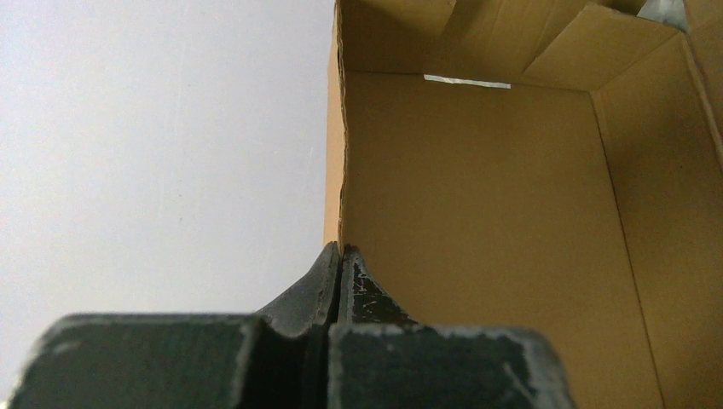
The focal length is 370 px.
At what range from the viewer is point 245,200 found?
0.553m

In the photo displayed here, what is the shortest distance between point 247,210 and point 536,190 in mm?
440

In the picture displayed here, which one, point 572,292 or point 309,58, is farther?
point 309,58

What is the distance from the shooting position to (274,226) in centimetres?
58.1

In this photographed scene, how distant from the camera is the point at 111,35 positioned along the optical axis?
1.407 feet

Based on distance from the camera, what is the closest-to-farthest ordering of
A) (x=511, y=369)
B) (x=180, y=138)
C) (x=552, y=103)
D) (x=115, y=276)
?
(x=511, y=369)
(x=552, y=103)
(x=180, y=138)
(x=115, y=276)

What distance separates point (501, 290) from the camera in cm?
20.0

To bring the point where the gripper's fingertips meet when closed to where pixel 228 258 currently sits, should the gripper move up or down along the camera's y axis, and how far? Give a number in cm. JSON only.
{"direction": "down", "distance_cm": 6.4}

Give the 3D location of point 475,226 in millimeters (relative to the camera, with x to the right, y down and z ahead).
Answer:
(64, 11, 206)

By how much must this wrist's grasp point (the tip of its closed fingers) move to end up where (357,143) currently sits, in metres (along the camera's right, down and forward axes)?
(0.004, -0.053, 0.056)

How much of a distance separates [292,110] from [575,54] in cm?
38.5

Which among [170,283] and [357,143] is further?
[170,283]

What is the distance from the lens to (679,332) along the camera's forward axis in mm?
188

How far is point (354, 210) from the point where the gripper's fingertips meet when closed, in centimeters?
5.0

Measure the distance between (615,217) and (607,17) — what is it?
11.2 cm

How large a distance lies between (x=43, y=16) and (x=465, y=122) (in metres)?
0.486

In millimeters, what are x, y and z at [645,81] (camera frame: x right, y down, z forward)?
(165, -73, 210)

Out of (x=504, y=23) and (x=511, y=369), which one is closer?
(x=511, y=369)

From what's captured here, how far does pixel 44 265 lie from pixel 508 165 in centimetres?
61.1

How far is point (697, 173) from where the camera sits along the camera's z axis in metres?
0.186

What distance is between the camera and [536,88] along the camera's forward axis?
233 mm

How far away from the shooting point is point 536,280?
0.204 meters

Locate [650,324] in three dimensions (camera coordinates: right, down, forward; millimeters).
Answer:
(160, 65, 202)

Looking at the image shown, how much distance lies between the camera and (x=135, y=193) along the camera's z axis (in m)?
0.504

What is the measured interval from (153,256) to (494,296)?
1.689 ft

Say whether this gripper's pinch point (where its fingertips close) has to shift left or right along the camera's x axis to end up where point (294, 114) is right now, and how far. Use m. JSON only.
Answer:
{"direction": "left", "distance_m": 0.088}

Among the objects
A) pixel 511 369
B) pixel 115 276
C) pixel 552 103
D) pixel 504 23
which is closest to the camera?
pixel 511 369
